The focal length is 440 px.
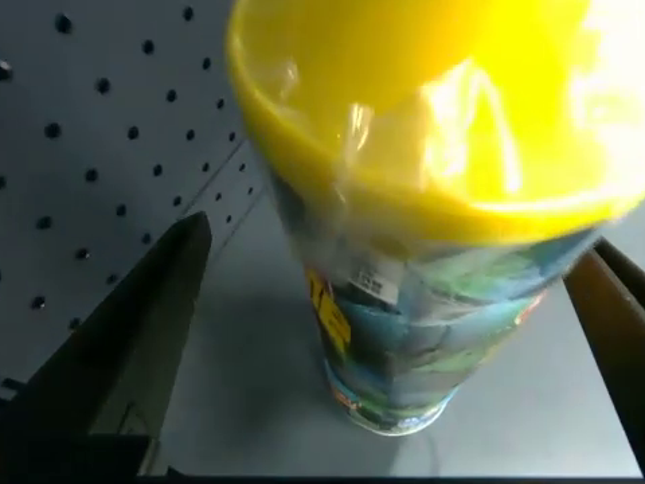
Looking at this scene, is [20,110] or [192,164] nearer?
[20,110]

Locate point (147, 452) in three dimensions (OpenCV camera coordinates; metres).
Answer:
(-0.026, 0.031, 0.066)

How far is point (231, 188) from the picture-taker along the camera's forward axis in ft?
0.916

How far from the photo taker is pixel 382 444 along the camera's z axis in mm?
219

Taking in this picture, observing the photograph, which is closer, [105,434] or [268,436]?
[105,434]

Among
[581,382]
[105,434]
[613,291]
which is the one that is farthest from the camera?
[581,382]

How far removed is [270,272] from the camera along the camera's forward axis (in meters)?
0.276

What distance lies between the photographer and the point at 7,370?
0.186 metres

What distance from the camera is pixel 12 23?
144mm

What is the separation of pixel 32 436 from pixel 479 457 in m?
0.202

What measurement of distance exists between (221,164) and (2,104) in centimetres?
12.1

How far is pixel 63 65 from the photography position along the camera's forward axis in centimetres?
16.3

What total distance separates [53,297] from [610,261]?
0.204 m

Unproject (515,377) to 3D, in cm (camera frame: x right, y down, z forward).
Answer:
(10.3, 7.2, 22.8)

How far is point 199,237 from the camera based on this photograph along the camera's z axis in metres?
0.120

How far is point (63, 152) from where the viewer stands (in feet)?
0.572

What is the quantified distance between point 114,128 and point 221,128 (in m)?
0.070
